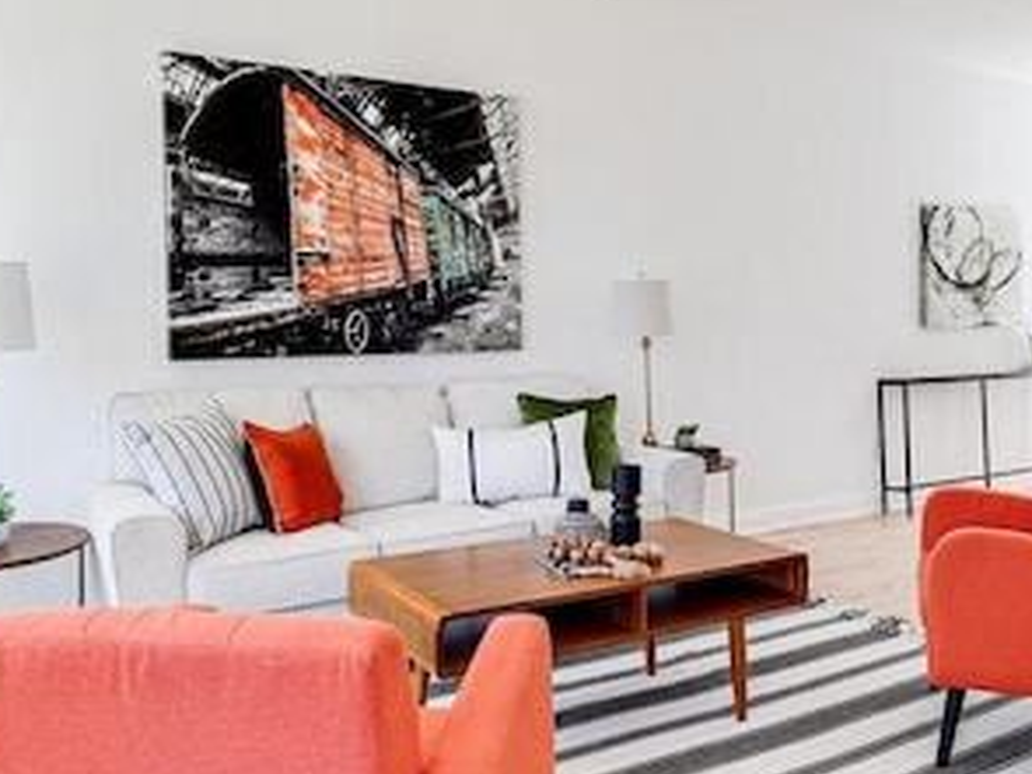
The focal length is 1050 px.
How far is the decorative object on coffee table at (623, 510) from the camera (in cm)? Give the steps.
Edges: (625, 463), (625, 547)
Actual size: about 24.8 cm
Size in pixels = 547 - 463 = 84 px
Depth = focal length * actual size / size in pixels = 1050 * 24.8 / 84 = 310.0 cm
